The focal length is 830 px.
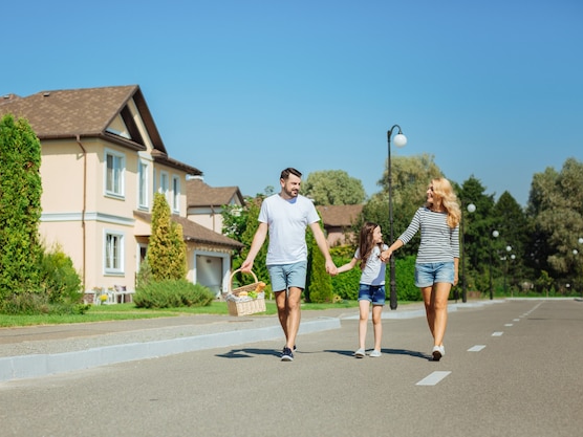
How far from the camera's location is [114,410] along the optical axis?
20.4ft

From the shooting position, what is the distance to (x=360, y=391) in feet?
23.2

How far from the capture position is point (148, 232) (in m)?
35.5

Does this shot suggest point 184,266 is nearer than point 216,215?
Yes

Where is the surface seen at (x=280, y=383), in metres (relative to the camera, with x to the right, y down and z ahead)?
(-0.10, 1.54, 7.76)

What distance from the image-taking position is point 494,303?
54.6 m

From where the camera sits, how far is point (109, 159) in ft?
110

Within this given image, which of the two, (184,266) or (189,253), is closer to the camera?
(184,266)

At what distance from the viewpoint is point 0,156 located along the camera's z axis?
20.0m

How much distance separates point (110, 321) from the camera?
17.8 m

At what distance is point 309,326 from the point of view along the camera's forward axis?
1720cm

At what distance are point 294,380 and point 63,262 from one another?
650 inches

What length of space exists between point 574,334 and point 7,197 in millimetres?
12928

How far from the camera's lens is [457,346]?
1232 cm

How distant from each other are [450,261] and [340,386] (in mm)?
2978

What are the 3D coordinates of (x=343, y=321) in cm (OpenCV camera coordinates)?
(138, 273, 2212)

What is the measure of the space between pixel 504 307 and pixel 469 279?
3796 cm

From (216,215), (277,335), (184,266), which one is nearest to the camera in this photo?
(277,335)

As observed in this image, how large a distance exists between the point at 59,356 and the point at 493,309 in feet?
98.0

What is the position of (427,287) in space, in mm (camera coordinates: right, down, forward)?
(1632, 832, 10015)

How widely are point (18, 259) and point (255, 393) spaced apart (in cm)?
1374

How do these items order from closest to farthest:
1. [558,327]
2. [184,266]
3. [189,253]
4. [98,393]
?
[98,393] → [558,327] → [184,266] → [189,253]

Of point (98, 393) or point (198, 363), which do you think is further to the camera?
point (198, 363)
